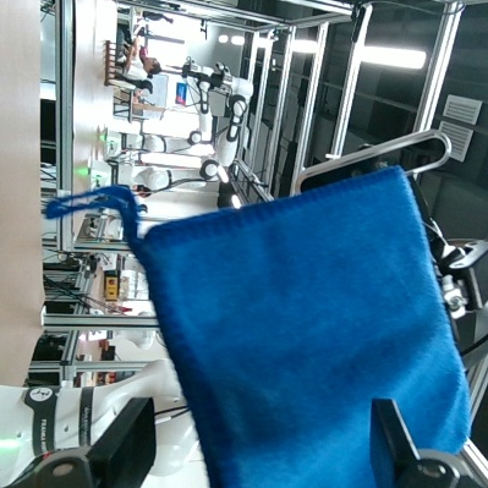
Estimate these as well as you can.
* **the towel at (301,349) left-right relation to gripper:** Right
